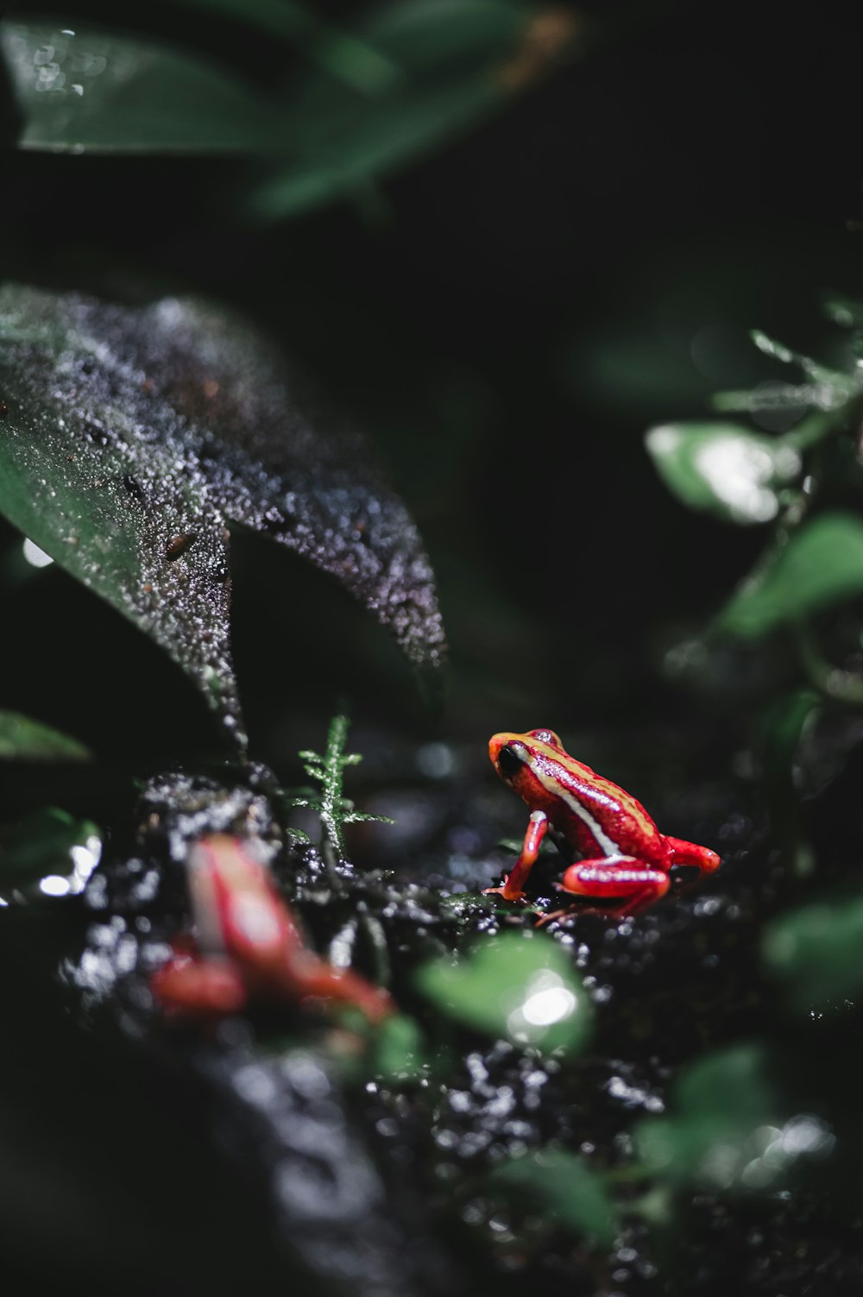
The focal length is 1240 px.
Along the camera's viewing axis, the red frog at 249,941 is 94 mm out.
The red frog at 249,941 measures 11 mm across.
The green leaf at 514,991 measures 8 mm across.
